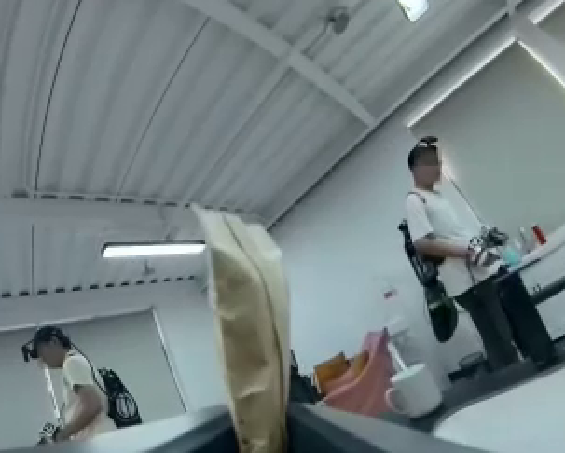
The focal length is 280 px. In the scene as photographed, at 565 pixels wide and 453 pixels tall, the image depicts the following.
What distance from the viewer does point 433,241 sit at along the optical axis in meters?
1.534

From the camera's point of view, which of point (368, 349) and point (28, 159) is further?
point (368, 349)

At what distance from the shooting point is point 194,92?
196.1 centimetres

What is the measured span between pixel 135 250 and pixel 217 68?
1.833m

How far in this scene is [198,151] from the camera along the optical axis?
97.63 inches

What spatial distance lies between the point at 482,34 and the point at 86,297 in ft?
18.964

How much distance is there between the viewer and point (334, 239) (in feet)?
10.962

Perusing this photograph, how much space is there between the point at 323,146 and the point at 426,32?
1597mm

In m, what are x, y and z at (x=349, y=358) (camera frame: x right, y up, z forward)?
(0.817, -1.573, 3.071)

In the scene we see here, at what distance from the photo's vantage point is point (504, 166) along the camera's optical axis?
2.294 metres

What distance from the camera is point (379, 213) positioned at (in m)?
3.023

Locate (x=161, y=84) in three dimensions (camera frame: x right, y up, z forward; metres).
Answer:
(-0.825, 1.000, 1.782)

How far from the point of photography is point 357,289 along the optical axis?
3.111 m

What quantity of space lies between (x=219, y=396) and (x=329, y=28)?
4597 millimetres

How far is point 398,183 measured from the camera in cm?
291.7

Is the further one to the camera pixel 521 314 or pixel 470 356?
pixel 470 356

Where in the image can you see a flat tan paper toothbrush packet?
(245, 384)

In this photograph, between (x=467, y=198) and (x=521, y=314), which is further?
(x=467, y=198)
